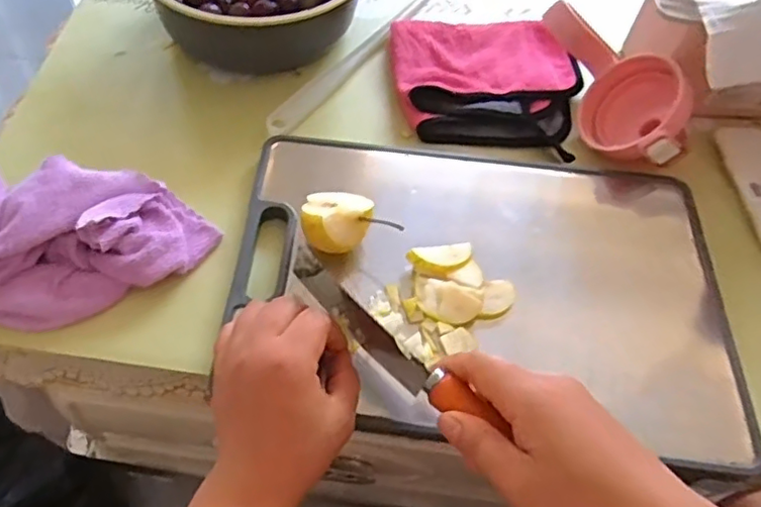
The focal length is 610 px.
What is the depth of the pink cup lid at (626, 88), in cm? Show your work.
Endpoints: (542, 22), (693, 105)
True size ≈ 14.9 cm
Size in the image = sqrt((693 - 542)^2 + (105 - 22)^2) = 172 px
Distance from the camera = focal length * true size / size in the image = 610 * 14.9 / 172 = 52.8 cm
